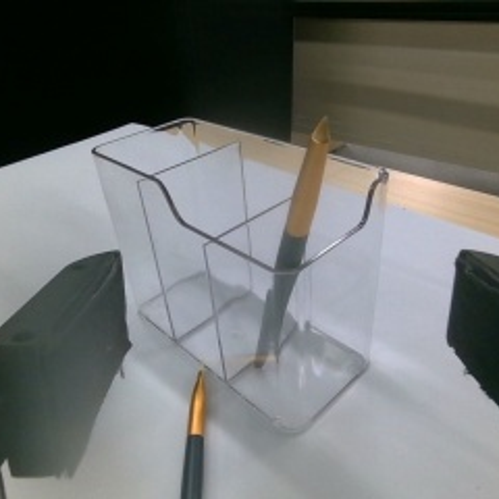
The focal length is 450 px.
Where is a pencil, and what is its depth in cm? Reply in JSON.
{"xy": [308, 181], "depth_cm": 11.3}
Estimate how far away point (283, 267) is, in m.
0.144
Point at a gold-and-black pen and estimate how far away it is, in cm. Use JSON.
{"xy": [192, 468], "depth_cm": 17.3}
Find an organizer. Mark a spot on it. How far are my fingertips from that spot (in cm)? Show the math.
Where the fingertips would meet: pixel (284, 282), depth ≈ 11.2 cm
Organizer: pixel (196, 175), depth ≈ 20.9 cm
Forward = object depth - fingertip depth = 20.9 - 11.2 = 9.7 cm
Right of the fingertips ≈ -3.3 cm
Down from the fingertips ≈ -4.2 cm
Straight-line distance = √(forward² + right² + down²) = √(9.7² + (-3.3)² + (-4.2)²) = 11.1 cm
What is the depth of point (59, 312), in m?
0.060
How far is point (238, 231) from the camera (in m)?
0.182
